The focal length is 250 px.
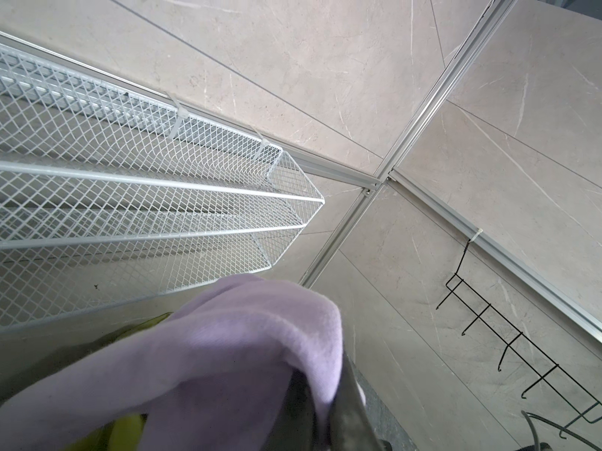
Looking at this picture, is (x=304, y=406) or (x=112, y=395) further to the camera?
(x=112, y=395)

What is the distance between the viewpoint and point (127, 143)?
252 millimetres

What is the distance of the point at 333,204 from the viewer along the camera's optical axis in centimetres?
66.7

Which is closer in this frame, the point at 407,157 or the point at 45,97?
the point at 45,97

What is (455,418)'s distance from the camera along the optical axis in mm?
630

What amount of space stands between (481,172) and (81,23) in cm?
71.4

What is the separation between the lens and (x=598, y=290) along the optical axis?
45.9cm

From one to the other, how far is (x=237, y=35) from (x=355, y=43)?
189 mm

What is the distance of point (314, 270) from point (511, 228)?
0.558 meters

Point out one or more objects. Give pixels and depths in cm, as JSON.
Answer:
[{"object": "fabric", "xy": [236, 343], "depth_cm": 8.1}]

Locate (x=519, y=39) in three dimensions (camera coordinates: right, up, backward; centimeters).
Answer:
(50.5, 40.2, -51.8)

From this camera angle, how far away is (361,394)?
76 mm

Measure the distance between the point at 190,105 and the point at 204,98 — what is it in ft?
0.074

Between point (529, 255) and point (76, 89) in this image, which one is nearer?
point (76, 89)

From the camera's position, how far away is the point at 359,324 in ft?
2.586

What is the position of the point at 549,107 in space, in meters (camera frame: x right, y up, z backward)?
(0.545, 0.241, -0.492)

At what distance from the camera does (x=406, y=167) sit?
0.687 metres

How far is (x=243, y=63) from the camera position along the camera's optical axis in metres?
0.285
